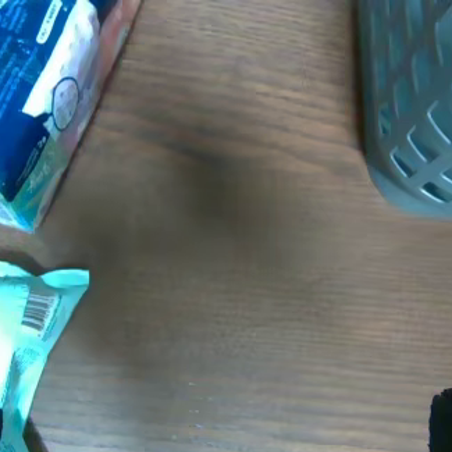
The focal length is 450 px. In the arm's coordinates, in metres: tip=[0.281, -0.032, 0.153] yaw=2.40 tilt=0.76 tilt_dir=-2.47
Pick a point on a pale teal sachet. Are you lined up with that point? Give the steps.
Pale teal sachet: at (4, 327)
Going straight down, the gripper lands at: (168, 395)
Offset right in the picture ≈ -0.081 m
Offset up in the picture ≈ 0.030 m
Picture right, in the arm's axes = (cos(yaw), sin(yaw)) = (cos(2.40), sin(2.40)) = (-0.737, 0.675)
Picture up, in the arm's axes = (-sin(yaw), cos(yaw)) = (-0.675, -0.737)
Move = offset right × picture right + offset up × picture up = -0.081 × (-0.737, 0.675) + 0.030 × (-0.675, -0.737) = (0.039, -0.077) m
Goal = tip + move = (0.281, -0.032) + (0.039, -0.077) = (0.320, -0.109) m
Distance to move = √(0.039² + (-0.077)²) = 0.086 m
Lined up (within 0.02 m)? 0.086 ≥ 0.02, so no
